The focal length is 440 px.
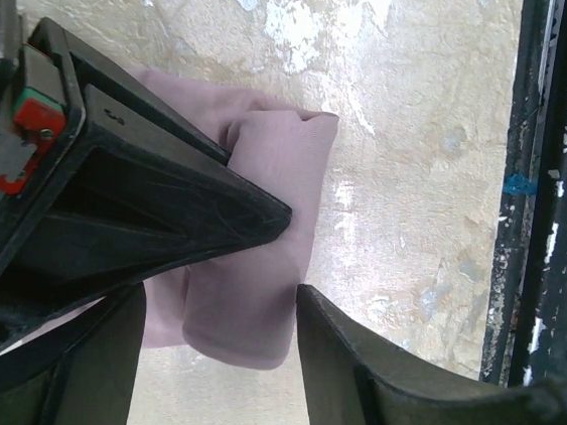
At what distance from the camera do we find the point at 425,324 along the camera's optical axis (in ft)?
0.665

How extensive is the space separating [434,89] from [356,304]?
0.093 meters

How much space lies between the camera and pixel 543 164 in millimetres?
191

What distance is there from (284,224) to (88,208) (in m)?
0.065

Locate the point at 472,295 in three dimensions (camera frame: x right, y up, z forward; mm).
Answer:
(84, -37, 203)

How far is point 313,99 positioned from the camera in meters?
0.165

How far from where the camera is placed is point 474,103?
178mm

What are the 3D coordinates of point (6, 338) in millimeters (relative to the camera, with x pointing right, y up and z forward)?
(-76, -35, 111)

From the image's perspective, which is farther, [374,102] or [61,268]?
[374,102]

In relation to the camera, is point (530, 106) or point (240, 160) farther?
point (530, 106)

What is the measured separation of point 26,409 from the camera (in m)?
0.062

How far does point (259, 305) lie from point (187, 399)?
0.236 feet

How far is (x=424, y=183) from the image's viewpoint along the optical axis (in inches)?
7.23

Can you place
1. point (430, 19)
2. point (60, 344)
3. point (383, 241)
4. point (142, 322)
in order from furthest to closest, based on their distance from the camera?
point (383, 241) > point (430, 19) > point (142, 322) > point (60, 344)

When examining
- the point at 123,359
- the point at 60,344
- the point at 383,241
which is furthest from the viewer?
the point at 383,241

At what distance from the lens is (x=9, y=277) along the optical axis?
10.7 cm

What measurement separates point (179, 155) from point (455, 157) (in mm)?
120

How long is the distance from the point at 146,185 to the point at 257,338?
0.073 m

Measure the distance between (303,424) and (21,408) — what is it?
169 millimetres

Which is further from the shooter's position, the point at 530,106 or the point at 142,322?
the point at 530,106

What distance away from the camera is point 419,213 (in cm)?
18.7

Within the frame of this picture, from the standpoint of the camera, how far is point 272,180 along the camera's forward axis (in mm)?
148

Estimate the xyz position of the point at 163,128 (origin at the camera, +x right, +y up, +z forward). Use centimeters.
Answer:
(-3.7, 2.6, 13.2)
